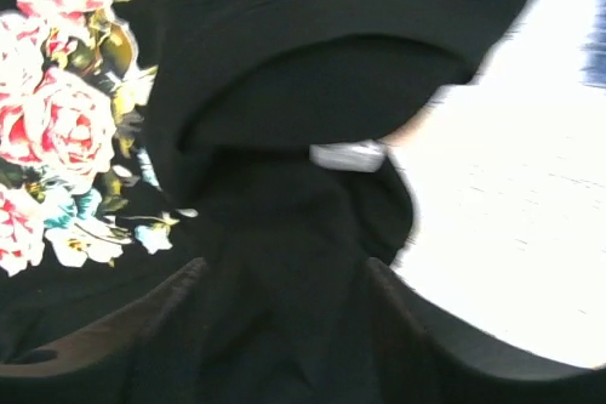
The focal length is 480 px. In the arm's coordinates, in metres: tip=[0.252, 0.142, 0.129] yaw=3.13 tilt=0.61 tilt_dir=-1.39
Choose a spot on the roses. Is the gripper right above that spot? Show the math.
Roses: at (36, 119)
Spot straight below the gripper: (314, 194)
Gap right in the image ≈ -0.159 m
Gap up in the image ≈ 0.034 m
Image right, in the arm's axes = (cos(yaw), sin(yaw)) = (cos(3.13), sin(3.13)) = (-1.000, 0.012)
Image up, in the arm's axes = (-sin(yaw), cos(yaw)) = (-0.012, -1.000)
Move = gap right × image right + gap up × image up = -0.159 × (-1.000, 0.012) + 0.034 × (-0.012, -1.000) = (0.159, -0.036) m
New position = tip + move = (0.252, 0.142) + (0.159, -0.036) = (0.411, 0.106) m
Distance to move = √(0.159² + (-0.036)²) = 0.163 m
Lined up (within 0.02 m)? 0.163 ≥ 0.02, so no
